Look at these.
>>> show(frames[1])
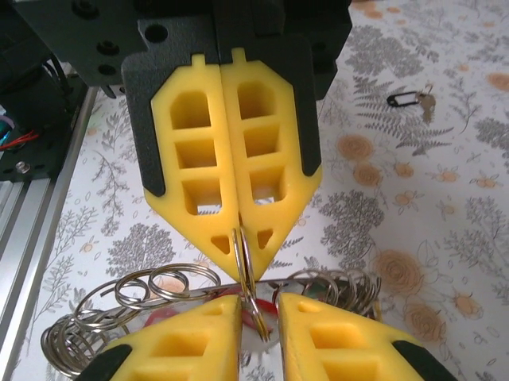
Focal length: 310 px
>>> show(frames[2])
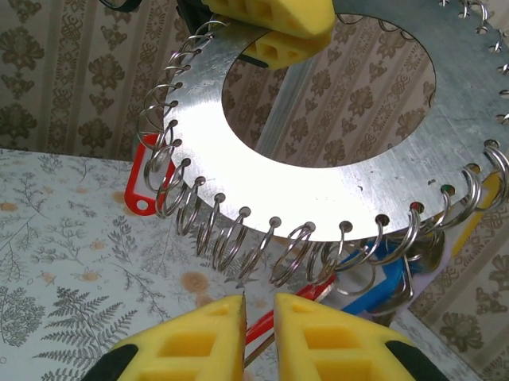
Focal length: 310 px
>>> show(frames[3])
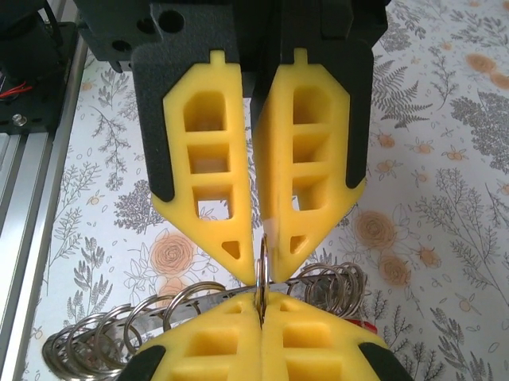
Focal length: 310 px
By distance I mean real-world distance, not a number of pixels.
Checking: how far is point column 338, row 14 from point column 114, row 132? 13.0 in
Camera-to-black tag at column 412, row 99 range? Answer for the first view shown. 15.4 in
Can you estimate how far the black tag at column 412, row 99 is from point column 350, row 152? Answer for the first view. 5.1 in
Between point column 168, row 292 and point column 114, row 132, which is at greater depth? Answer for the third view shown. Point column 114, row 132
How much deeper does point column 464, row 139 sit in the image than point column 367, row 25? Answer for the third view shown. 10.1 in
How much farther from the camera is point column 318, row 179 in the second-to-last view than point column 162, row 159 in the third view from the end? 0.9 in
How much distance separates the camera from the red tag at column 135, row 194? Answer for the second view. 6.7 in
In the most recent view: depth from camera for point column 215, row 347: 2.8 in
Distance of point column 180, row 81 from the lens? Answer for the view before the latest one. 5.7 in
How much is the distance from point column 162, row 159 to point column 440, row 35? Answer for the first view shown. 21.8 in
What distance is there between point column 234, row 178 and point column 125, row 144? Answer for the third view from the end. 13.0 in
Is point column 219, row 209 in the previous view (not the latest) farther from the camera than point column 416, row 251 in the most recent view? No
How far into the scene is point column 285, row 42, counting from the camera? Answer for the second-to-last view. 6.0 in
